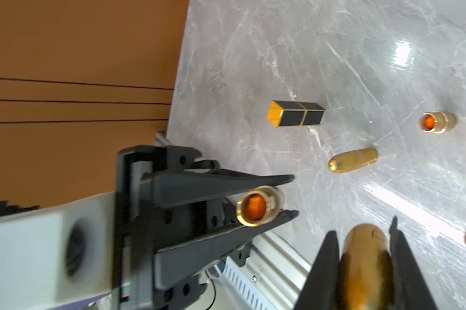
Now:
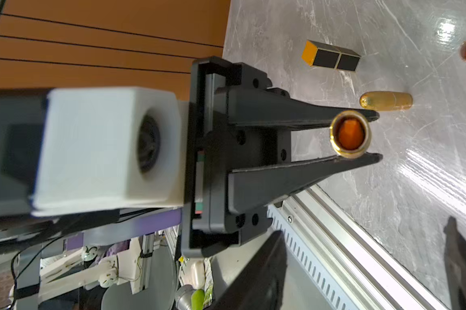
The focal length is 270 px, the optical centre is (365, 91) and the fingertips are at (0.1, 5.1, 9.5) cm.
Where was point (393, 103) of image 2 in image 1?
[359, 161]
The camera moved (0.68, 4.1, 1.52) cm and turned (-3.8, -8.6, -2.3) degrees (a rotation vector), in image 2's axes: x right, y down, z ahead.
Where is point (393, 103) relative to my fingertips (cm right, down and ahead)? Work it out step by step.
In image 1: (359, 161)
Lens distortion: small, but non-square pixels can throw off triangulation
Depth by eye ≈ 27.7 cm
Right of the camera = (x - centre x) * depth / focal length = (393 - 365) * 27.7 / 270 = 2.9 cm
Down from the camera = (y - centre y) * depth / focal length = (103 - 91) * 27.7 / 270 = 1.2 cm
Offset = (right, down, depth) - fingertips = (2.9, 1.2, 27.7) - (0.1, 5.1, 9.5) = (2.8, -3.9, 18.2) cm
Between the fingers? no
